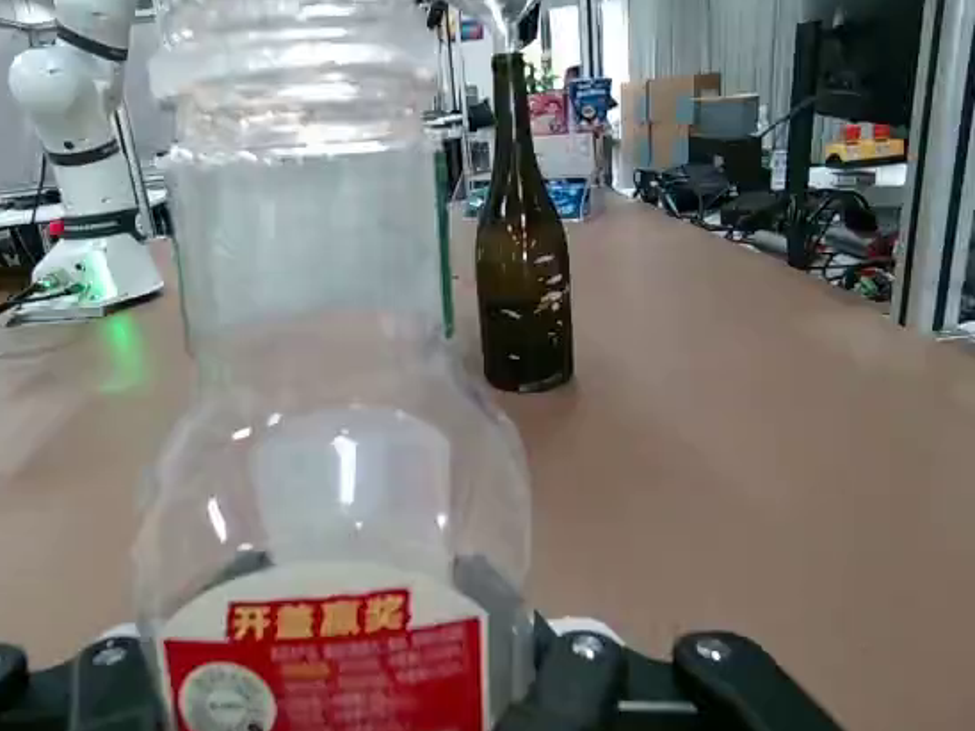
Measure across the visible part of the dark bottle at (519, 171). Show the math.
True size ≈ 29.3 cm
Endpoints: (515, 53), (527, 391)
Apparent size = √((527 - 515)² + (391 - 53)²) = 338 px
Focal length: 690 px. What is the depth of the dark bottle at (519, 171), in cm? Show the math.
Depth = focal length · true size / apparent size = 690 · 29.3 / 338 = 59.8 cm
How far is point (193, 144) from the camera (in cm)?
10.7
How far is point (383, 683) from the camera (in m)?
0.097
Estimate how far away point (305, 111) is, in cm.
10.5
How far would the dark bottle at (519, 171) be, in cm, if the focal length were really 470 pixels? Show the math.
Depth = focal length · true size / apparent size = 470 · 29.3 / 338 = 40.7 cm
